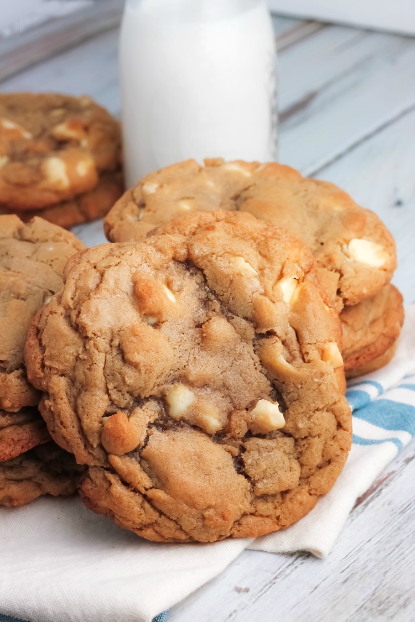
Input: what depth is the white chocolate chip @ (x=366, y=252) at
(Unit: cm) Reply in plain English.
Output: It's about 38.4 cm away.
Input: what depth is the cookie @ (x=195, y=378) at
(Unit: cm) Reply in plain English.
Output: It's about 33.9 cm away.
Input: what depth is point (x=286, y=279) at
(Unit: cm) Reply in plain English.
Output: It's about 34.9 cm away.
Input: what depth is point (x=140, y=130) at
(Unit: cm) Reply in plain English.
Output: It's about 48.1 cm away.
Input: what depth is point (x=344, y=241) at
(Unit: cm) Reply in plain English.
Output: It's about 38.3 cm away.
Input: what depth is point (x=295, y=393) at
(Unit: cm) Reply in plain English.
Output: It's about 34.2 cm away.
Input: What is the true 3D distance from point (x=344, y=241) to the cookie @ (x=195, y=378) (cm)? Reply in plain English.
Output: I'd say 7.5 cm.
